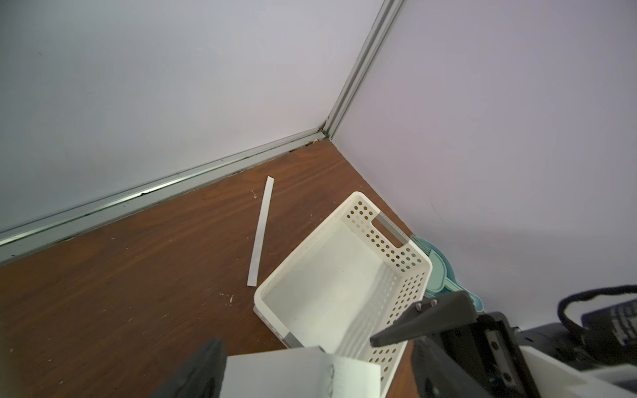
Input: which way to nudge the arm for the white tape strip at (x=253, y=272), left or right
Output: left
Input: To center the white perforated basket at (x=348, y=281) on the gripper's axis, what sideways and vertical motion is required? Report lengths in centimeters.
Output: right by 6.0 cm, then down by 22.8 cm
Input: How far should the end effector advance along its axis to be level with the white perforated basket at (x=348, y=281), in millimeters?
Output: 272 mm
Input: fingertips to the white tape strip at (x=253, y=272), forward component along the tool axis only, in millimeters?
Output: 228 mm
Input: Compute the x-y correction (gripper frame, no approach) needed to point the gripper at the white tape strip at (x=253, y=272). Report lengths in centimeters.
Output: left by 10.9 cm, then down by 16.9 cm
